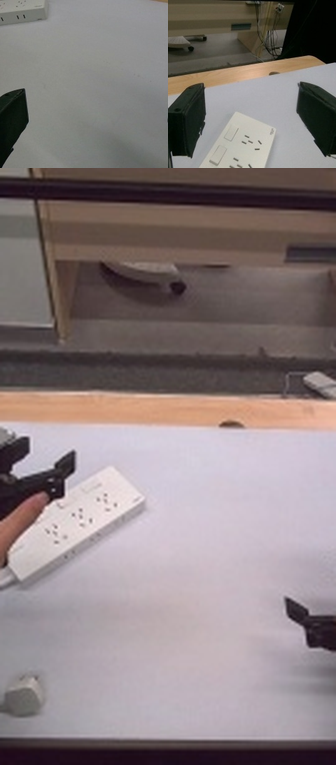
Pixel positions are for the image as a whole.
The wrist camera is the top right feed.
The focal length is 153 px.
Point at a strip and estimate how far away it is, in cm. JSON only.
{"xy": [241, 143], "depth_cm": 24.7}
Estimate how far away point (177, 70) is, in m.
1.479
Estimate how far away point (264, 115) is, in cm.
33.0
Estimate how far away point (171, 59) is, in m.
1.613
